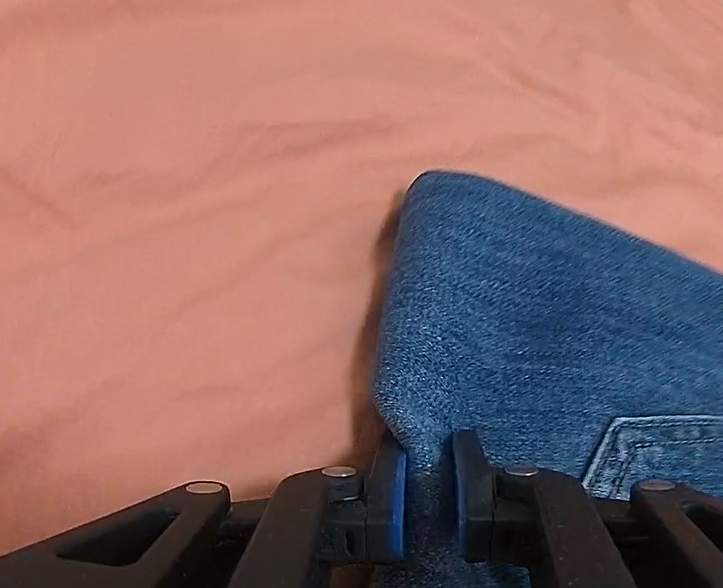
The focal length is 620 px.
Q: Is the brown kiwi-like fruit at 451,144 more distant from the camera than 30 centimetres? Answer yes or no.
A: I can't find the brown kiwi-like fruit in this picture.
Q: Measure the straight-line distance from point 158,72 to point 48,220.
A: Somewhere around 7.1 centimetres.
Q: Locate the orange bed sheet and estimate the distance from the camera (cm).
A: 140,116, 17.7 centimetres
